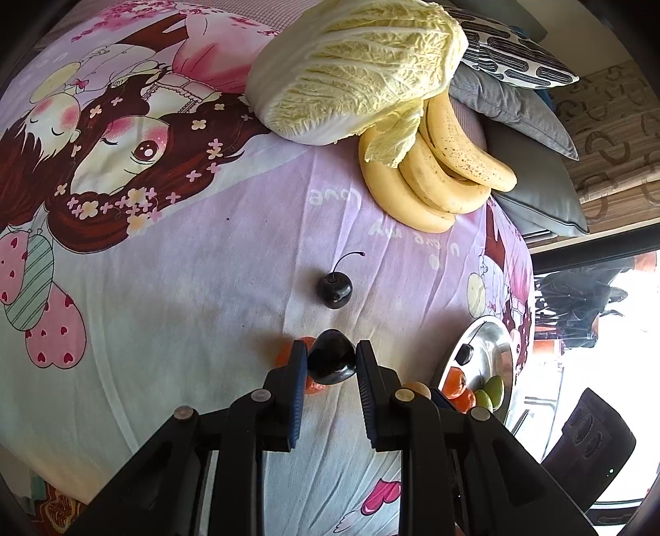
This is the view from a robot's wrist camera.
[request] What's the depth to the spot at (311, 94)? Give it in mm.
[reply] 131 millimeters
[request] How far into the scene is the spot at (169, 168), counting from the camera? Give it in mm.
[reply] 150 millimeters
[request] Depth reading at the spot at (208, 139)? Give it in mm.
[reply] 165 millimeters
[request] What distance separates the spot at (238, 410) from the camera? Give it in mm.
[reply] 69 millimeters
